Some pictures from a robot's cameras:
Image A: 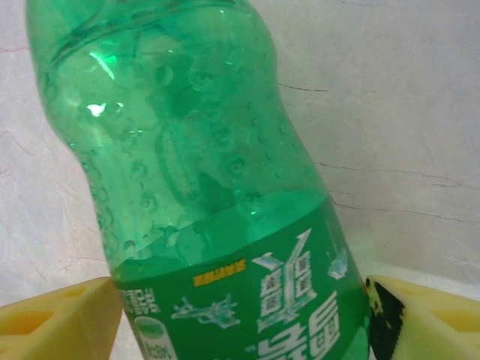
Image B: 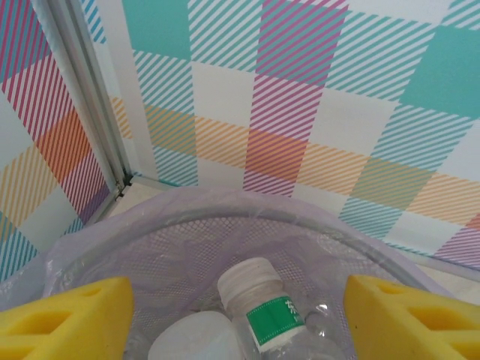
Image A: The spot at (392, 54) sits 9.5 centimetres from the camera.
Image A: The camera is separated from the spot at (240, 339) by 6.2 centimetres.
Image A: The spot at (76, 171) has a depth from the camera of 13.2 centimetres.
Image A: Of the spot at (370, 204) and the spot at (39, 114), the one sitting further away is the spot at (39, 114).
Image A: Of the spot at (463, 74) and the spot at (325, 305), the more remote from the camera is the spot at (463, 74).
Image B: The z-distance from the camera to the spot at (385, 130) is 37.3 centimetres.
